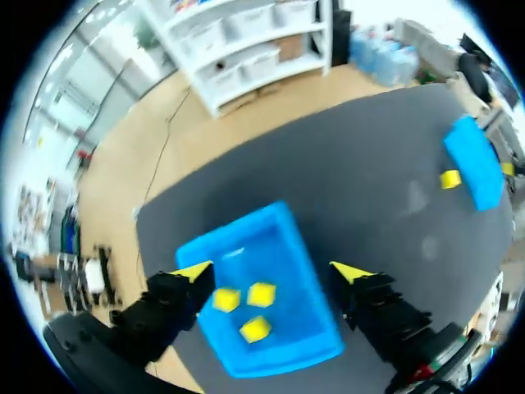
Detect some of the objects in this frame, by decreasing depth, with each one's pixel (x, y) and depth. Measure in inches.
1. white storage bin: [226, 80]; 41.8 in
2. white storage bin: [262, 61]; 39.6 in
3. blue tray: [265, 245]; 10.7 in
4. yellow cube: [225, 300]; 9.1 in
5. yellow cube: [260, 295]; 9.0 in
6. yellow cube: [257, 328]; 8.3 in

